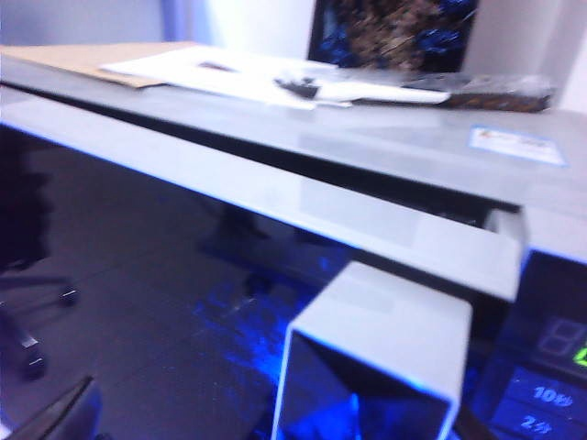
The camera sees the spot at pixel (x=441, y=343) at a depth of 0.090 metres.
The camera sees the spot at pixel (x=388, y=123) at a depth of 0.237 metres.
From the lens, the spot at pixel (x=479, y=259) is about 0.115 metres away.
